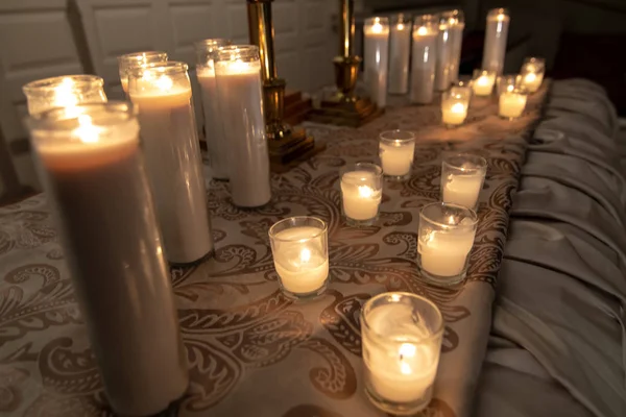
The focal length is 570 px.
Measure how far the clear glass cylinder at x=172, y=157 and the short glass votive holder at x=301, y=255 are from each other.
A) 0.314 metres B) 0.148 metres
B

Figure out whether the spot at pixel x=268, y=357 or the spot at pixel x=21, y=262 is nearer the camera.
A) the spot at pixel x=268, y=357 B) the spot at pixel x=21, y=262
A

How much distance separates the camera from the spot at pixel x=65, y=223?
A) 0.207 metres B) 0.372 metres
B

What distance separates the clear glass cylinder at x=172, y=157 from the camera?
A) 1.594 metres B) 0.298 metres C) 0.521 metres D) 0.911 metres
C

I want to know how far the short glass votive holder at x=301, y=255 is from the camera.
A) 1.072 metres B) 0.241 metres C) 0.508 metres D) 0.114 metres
C

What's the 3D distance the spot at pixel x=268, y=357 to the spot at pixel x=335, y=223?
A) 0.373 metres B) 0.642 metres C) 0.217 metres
C

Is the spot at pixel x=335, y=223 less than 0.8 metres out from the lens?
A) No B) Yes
B

